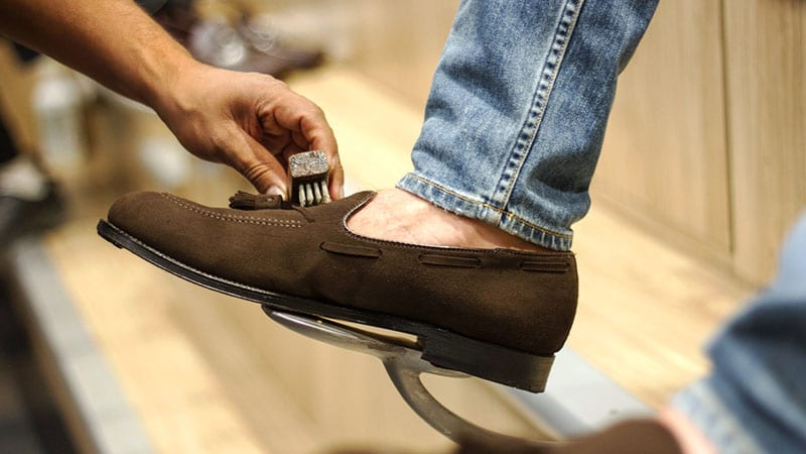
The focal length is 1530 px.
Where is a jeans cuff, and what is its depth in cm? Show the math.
Position in the image: (484, 212)
Endpoints: (401, 180), (570, 246)
Apparent size = sqrt((570 - 401)^2 + (246 - 180)^2) = 181 px
Real size ≈ 10.9 cm
Depth = focal length * real size / apparent size = 1530 * 10.9 / 181 = 92.1 cm
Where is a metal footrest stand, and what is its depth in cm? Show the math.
Position in the image: (394, 364)
Endpoints: (263, 306), (499, 437)
Apparent size = sqrt((499 - 263)^2 + (437 - 306)^2) = 270 px
Real size ≈ 17.2 cm
Depth = focal length * real size / apparent size = 1530 * 17.2 / 270 = 97.5 cm
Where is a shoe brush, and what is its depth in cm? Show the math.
Position in the image: (309, 179)
Endpoints: (307, 151), (310, 206)
Apparent size = sqrt((310 - 307)^2 + (206 - 151)^2) = 55 px
Real size ≈ 3.4 cm
Depth = focal length * real size / apparent size = 1530 * 3.4 / 55 = 94.6 cm
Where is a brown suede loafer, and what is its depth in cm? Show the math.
Position in the image: (364, 276)
Endpoints: (110, 212), (565, 329)
Apparent size = sqrt((565 - 110)^2 + (329 - 212)^2) = 470 px
Real size ≈ 28.9 cm
Depth = focal length * real size / apparent size = 1530 * 28.9 / 470 = 94.1 cm
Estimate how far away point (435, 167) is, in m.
0.919
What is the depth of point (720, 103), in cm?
124.9
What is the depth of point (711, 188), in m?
1.282
